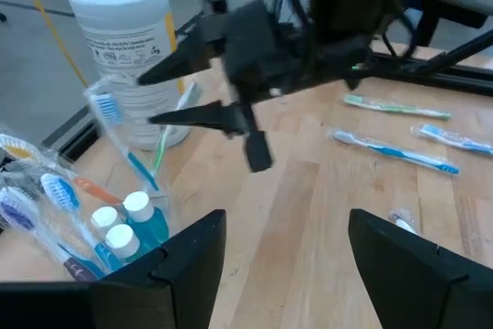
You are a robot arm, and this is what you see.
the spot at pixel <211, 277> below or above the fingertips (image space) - Below
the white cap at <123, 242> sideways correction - Left: 4.8 inches
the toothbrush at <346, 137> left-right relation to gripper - Right
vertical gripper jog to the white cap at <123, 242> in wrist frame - Down: 3.4 inches
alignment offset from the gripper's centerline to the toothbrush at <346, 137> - Right: 5.1 inches, down: 2.4 inches
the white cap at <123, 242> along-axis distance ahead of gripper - 4.3 inches
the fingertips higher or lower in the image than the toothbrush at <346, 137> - Lower
